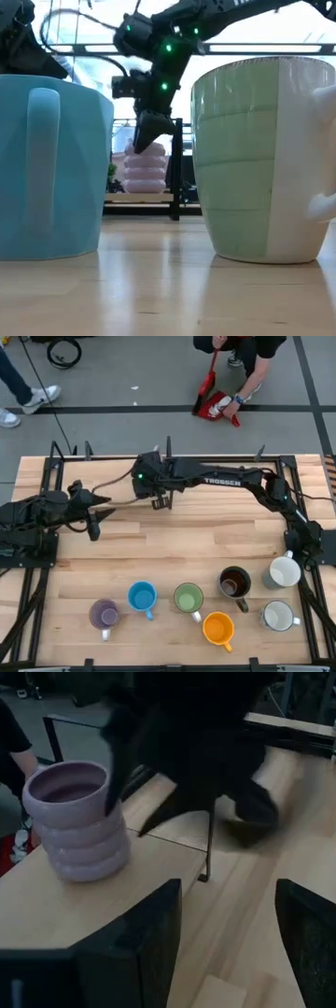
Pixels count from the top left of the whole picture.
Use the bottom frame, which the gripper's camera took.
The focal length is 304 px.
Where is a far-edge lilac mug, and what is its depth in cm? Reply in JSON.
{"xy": [77, 820], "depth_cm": 27.0}
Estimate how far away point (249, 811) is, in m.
0.22
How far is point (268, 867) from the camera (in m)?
0.41
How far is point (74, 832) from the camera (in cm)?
27.6
